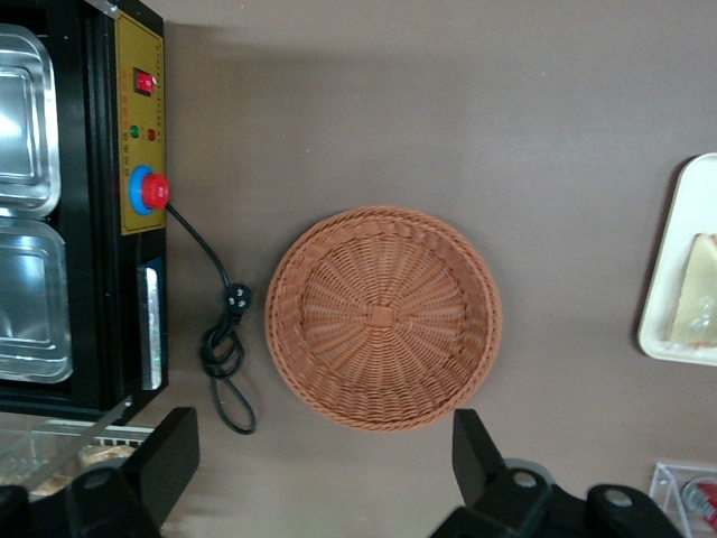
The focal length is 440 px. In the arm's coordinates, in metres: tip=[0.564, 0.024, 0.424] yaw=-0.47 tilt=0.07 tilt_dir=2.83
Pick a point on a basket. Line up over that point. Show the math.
Basket: at (382, 317)
Where the gripper would land: (372, 259)
Error right in the image: about 0.013 m
Error up in the image: about -0.078 m
Image right, in the arm's axes = (cos(yaw), sin(yaw)) = (cos(-0.47), sin(-0.47)) = (0.892, -0.453)
Image up, in the arm's axes = (-sin(yaw), cos(yaw)) = (0.453, 0.892)
Move = error right * image right + error up * image up = 0.013 * (0.892, -0.453) + (-0.078) * (0.453, 0.892) = (-0.024, -0.075) m
Goal = tip + move = (0.564, 0.024) + (-0.024, -0.075) = (0.540, -0.051) m
Distance to move = sqrt((-0.024)^2 + (-0.075)^2) = 0.079 m
Lined up already (within 0.02 m)? 0.079 >= 0.02, so no
